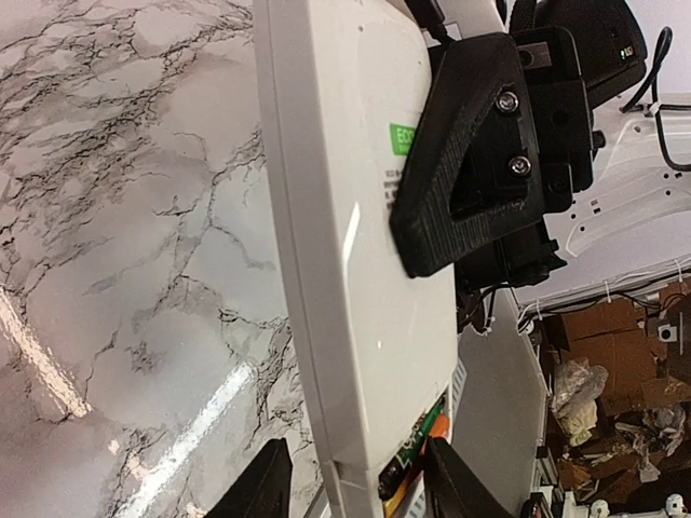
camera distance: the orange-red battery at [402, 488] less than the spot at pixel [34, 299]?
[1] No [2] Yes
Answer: 2
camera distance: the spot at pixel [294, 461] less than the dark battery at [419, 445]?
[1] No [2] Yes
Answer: 1
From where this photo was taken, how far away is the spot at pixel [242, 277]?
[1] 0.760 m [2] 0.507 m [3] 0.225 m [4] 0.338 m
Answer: 3
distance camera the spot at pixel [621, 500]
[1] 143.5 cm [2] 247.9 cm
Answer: 2
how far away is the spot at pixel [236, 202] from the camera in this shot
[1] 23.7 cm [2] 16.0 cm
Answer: 1
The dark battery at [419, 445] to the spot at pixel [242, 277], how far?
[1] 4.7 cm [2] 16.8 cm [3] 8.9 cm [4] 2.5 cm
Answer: 2
